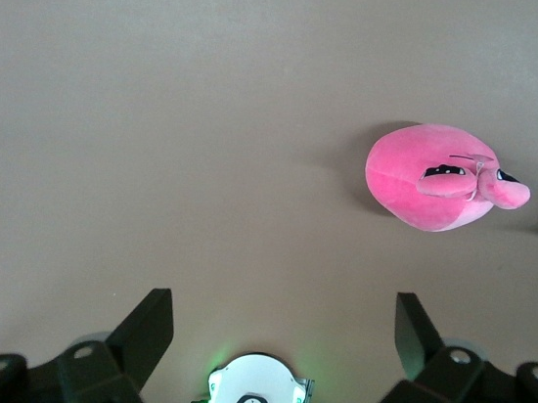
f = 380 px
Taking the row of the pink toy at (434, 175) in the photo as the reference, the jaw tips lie below it.
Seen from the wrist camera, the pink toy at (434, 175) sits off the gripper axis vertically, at 36 millimeters up.
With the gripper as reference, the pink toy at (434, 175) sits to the right.
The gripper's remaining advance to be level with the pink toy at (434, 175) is 264 millimeters.
